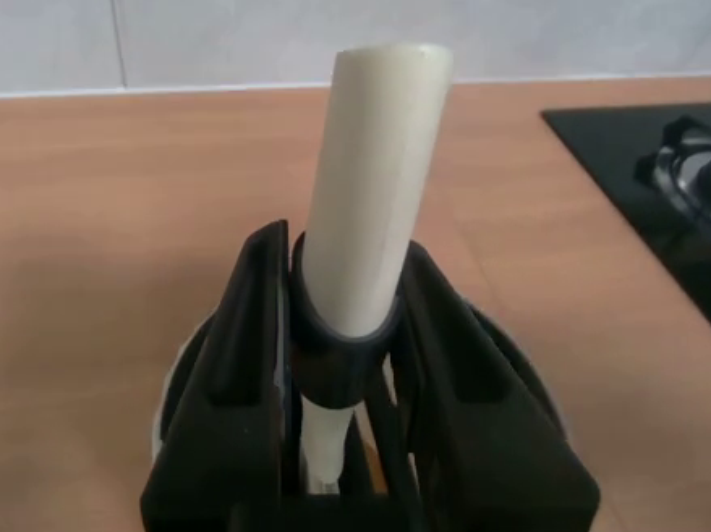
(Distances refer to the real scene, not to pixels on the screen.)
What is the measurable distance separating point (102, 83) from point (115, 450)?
45.7 cm

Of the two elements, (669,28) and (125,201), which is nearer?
(125,201)

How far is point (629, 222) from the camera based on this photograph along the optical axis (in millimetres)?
635

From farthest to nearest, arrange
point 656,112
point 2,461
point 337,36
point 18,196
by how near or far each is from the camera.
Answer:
point 656,112 → point 337,36 → point 18,196 → point 2,461

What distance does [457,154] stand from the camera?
2.164ft

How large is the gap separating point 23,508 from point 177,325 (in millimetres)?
160

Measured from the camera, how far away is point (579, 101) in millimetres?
822

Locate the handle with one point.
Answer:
(371, 185)

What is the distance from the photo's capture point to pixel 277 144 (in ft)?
1.872

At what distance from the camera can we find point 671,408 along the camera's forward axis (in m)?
0.480

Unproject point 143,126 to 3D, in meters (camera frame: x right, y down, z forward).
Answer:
(-0.229, -0.151, 0.544)

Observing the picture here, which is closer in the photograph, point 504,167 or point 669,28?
point 504,167

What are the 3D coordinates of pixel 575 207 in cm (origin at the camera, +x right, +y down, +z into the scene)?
(25.5, -6.8, 64.1)

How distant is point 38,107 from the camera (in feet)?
1.743

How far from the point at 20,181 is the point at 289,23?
1.175 ft

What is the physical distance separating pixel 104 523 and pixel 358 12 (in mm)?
607

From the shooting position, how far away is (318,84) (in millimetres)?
699

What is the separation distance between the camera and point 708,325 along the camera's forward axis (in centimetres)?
55.8
